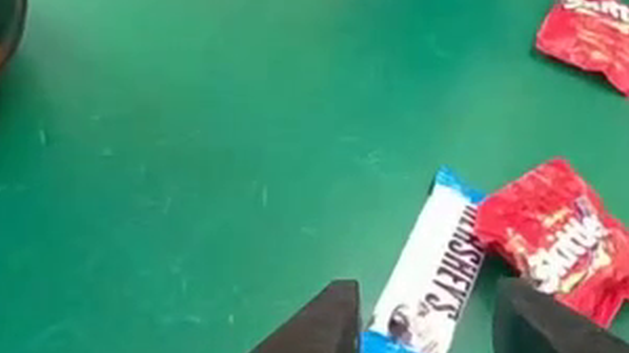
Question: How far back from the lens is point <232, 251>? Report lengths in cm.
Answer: ~25.1 centimeters

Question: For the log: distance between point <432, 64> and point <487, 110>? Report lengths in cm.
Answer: ~3.5 centimeters

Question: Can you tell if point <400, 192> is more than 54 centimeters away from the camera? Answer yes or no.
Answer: no

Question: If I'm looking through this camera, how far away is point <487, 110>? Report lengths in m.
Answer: ~0.316 meters

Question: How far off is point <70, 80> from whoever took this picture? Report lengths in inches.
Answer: ~11.1 inches

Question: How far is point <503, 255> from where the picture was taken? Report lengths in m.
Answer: ~0.253 meters

